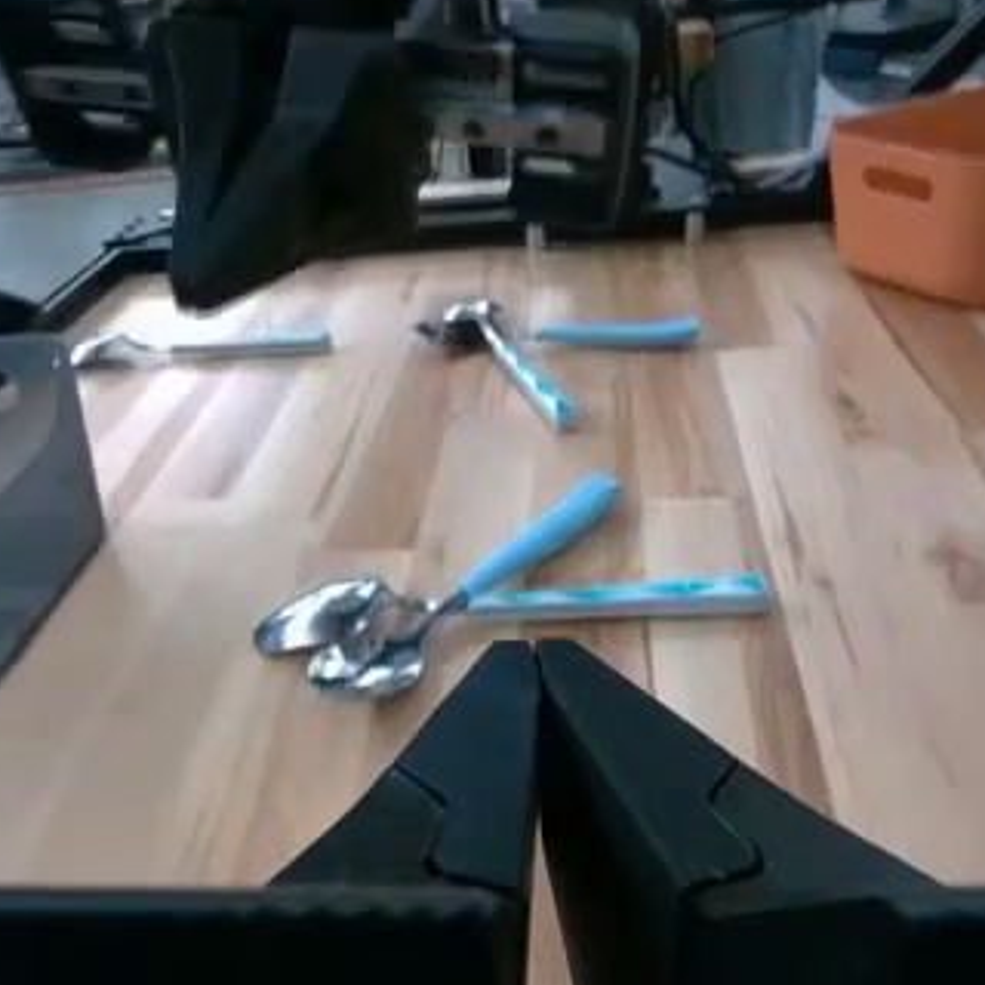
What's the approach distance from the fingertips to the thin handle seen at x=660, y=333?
42.6 centimetres from the fingertips.

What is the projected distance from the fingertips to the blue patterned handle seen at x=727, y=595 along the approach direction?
Approximately 20.3 centimetres.

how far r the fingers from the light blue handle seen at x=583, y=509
The gap is 27.8 centimetres.

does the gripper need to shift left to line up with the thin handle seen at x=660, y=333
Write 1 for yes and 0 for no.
0

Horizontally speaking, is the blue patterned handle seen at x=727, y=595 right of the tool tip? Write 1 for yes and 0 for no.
1

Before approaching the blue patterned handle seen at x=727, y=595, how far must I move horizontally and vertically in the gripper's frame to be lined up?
Go 8.1 centimetres right and 8.2 centimetres down.

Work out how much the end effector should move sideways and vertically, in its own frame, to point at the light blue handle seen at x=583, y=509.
It's 4.0 centimetres right and 7.4 centimetres down in the gripper's frame.

